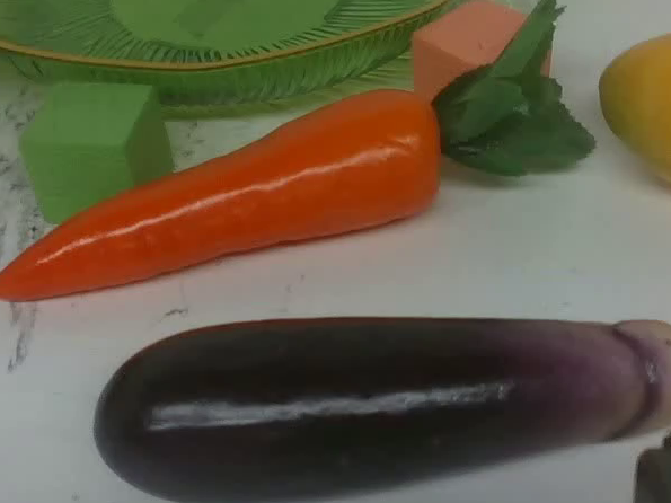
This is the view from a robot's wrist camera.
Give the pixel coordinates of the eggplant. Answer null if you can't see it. (371, 409)
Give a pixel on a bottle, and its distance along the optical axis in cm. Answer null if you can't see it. null
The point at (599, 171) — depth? roughly 35 centimeters
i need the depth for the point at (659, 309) roughly 30 centimeters
